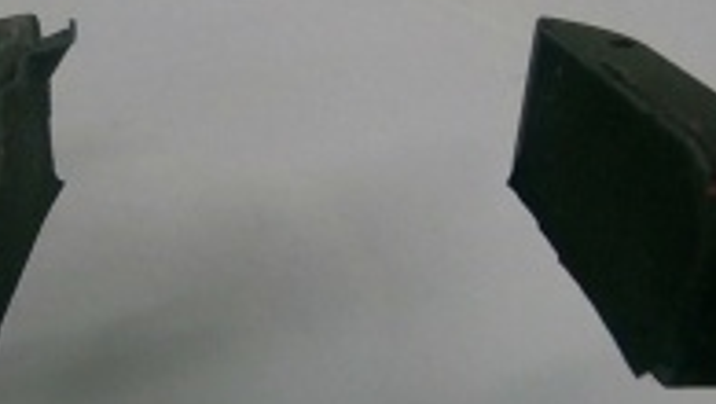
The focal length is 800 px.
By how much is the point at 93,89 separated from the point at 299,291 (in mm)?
52

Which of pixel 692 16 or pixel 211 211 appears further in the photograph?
pixel 692 16

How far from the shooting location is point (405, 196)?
148 millimetres

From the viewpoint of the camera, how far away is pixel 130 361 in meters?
0.11

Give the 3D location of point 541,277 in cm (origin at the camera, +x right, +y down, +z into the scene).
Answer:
(3.2, 1.3, 14.9)

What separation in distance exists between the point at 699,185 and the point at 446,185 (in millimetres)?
72

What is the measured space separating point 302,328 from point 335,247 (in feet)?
0.05

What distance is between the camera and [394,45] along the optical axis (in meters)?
0.17

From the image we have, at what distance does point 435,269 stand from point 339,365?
0.03 meters

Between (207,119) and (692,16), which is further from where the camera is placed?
(692,16)

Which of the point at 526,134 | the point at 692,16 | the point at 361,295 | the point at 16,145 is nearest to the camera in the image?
the point at 16,145

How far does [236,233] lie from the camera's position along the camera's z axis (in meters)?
0.13

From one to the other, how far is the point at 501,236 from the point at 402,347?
0.03 metres

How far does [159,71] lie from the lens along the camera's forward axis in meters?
0.14

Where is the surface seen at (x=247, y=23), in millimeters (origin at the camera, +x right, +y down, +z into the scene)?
(-23, -37, 159)

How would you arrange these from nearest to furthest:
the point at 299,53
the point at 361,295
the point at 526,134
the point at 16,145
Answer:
the point at 16,145
the point at 526,134
the point at 361,295
the point at 299,53

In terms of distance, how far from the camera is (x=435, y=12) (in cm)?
18.1

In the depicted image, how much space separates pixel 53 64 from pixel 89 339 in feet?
0.13

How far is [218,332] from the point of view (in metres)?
0.12

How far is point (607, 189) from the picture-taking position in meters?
0.10

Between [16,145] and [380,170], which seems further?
[380,170]

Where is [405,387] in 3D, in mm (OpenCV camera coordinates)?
(7, 28, 127)

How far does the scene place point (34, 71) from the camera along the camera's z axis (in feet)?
0.31
